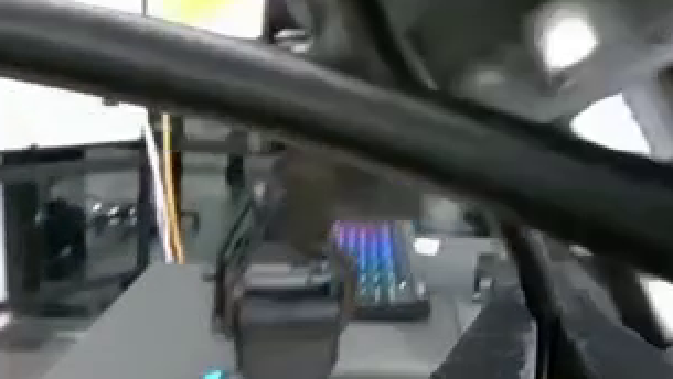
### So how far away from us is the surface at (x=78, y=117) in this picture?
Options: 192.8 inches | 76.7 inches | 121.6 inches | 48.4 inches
121.6 inches

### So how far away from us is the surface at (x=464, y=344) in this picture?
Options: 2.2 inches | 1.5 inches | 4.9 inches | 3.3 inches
3.3 inches

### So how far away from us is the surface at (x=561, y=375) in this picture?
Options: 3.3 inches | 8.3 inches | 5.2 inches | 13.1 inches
3.3 inches

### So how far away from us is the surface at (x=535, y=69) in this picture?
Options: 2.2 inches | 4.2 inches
4.2 inches

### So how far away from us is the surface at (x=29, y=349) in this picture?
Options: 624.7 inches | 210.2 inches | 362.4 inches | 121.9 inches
121.9 inches

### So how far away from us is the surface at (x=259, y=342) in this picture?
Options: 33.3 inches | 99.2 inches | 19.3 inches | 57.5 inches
19.3 inches

